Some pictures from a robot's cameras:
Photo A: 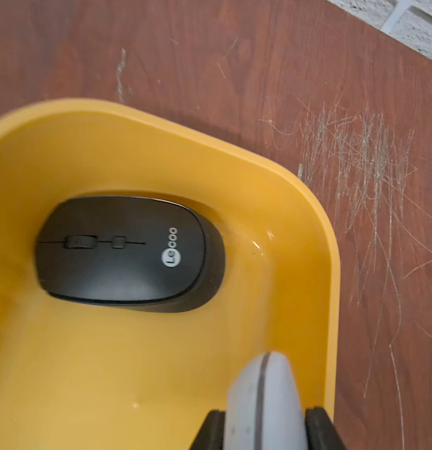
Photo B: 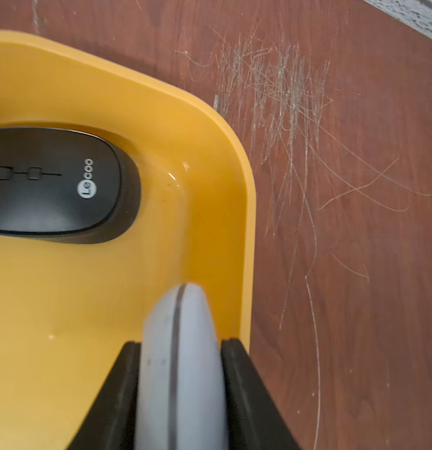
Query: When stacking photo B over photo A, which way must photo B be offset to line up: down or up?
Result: down
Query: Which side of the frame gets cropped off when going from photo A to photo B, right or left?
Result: left
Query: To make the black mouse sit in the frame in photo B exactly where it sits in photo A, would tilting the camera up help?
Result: yes
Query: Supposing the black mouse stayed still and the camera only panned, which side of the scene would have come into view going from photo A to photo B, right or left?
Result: right
